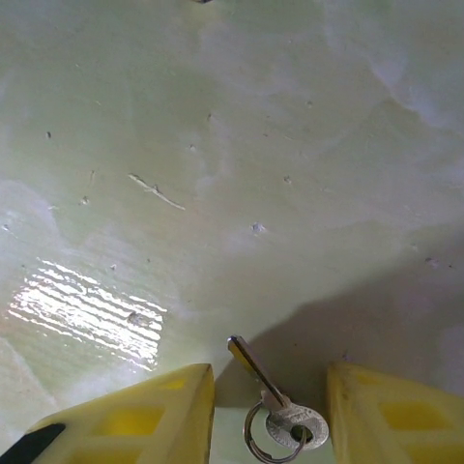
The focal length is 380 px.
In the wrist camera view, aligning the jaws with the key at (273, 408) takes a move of 0.0 inches to the right and 0.2 inches down.
